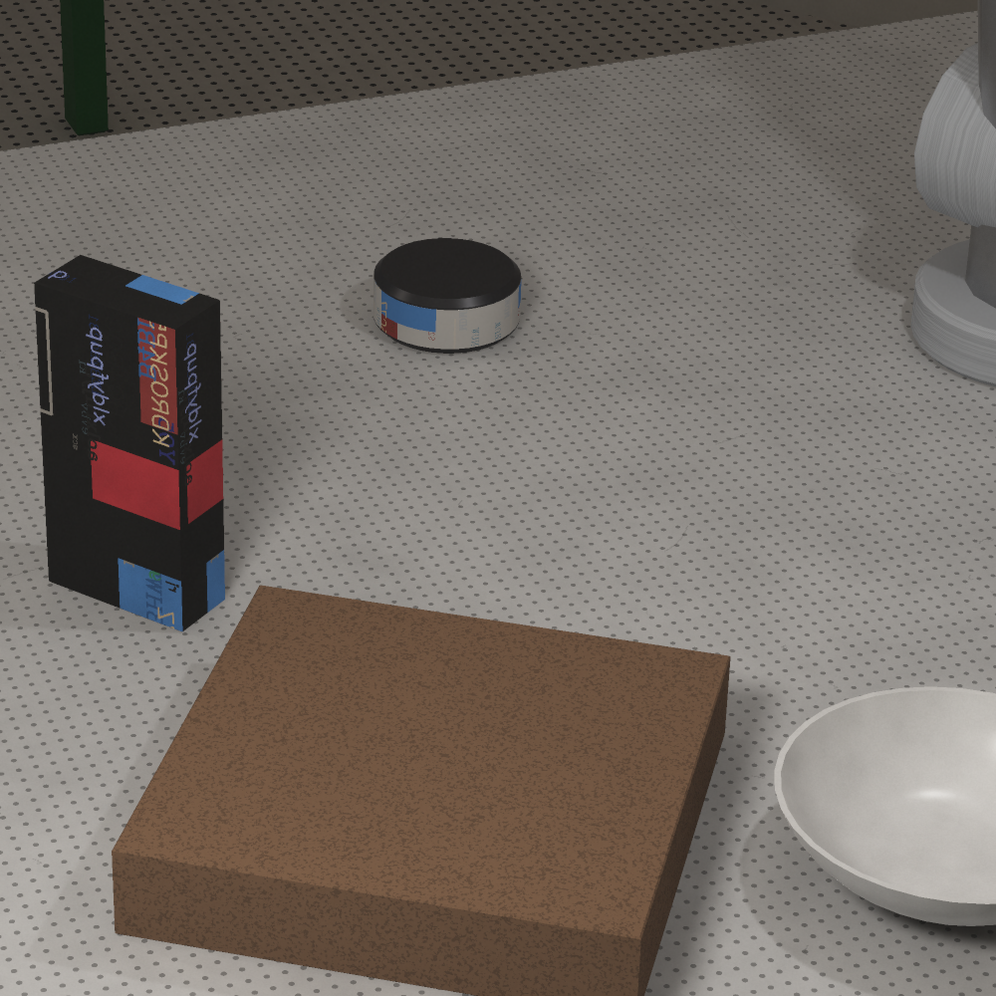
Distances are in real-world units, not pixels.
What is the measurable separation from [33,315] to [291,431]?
0.662 ft

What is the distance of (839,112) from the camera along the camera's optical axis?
7.226ft

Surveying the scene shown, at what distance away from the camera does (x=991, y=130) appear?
1.84 meters

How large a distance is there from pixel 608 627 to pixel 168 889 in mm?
325

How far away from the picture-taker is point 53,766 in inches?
60.83

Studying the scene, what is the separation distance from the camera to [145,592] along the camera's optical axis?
1.65 m

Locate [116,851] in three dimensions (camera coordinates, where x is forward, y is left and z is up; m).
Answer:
(1.417, 0.163, -0.150)

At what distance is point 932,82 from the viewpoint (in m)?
2.25

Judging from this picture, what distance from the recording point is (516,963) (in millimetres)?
1397

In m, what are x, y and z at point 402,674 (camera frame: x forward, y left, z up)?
(1.536, 0.044, -0.082)

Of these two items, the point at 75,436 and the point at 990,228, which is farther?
the point at 990,228

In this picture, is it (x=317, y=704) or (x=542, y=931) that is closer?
(x=542, y=931)

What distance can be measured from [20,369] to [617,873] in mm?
605

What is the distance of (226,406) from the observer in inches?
72.45

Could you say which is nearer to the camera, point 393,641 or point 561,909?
point 561,909

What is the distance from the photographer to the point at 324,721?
1.50 metres

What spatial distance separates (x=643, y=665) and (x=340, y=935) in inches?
8.67
